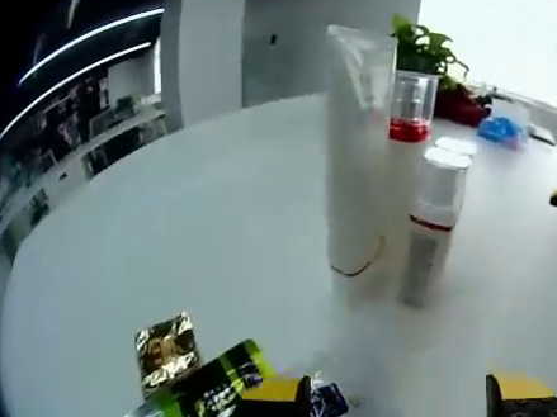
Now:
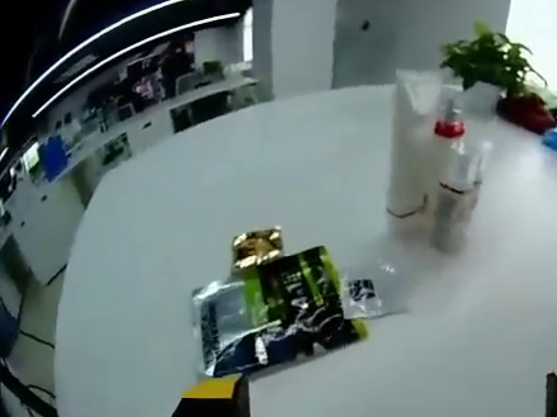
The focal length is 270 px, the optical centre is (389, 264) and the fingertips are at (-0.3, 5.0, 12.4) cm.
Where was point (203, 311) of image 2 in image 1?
out of view
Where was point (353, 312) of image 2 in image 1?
out of view
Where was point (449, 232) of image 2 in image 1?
[427, 286]
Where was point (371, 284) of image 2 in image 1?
[337, 388]
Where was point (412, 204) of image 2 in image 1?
[367, 254]
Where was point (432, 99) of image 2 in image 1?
[384, 87]
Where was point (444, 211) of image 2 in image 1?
[420, 257]
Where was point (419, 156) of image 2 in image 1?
[372, 180]
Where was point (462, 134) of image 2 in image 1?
[426, 137]
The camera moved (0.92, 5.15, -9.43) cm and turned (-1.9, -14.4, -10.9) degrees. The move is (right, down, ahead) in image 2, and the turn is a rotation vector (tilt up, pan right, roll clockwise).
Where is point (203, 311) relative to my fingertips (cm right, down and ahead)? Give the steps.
Match in image 1: out of view, so can't triangulate
Depth by eye ≈ 21.7 cm
Right of the camera ≈ -18.5 cm
Down from the camera ≈ 4.7 cm
Offset = (right, down, depth) − fingertips = (-18.5, 4.7, 21.7) − (-0.3, 5.0, 12.4) = (-18.2, -0.3, 9.3) cm
Between the fingers? no
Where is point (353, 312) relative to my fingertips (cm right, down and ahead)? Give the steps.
Match in image 1: out of view, so can't triangulate
Depth by eye ≈ 23.7 cm
Right of the camera ≈ -3.3 cm
Down from the camera ≈ 4.3 cm
Offset = (right, down, depth) − fingertips = (-3.3, 4.3, 23.7) − (-0.3, 5.0, 12.4) = (-3.0, -0.7, 11.3) cm
Between the fingers? no
